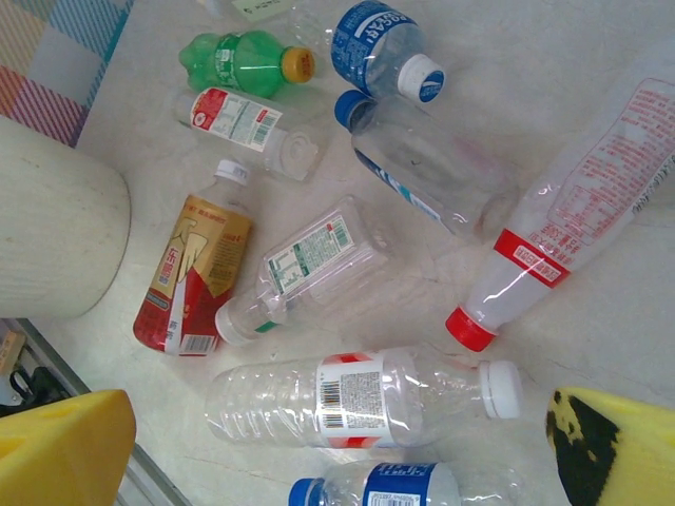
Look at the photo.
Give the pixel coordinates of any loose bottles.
(x=359, y=395)

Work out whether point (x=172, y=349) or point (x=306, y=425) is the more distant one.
point (x=172, y=349)

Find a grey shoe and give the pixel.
no grey shoe in this image

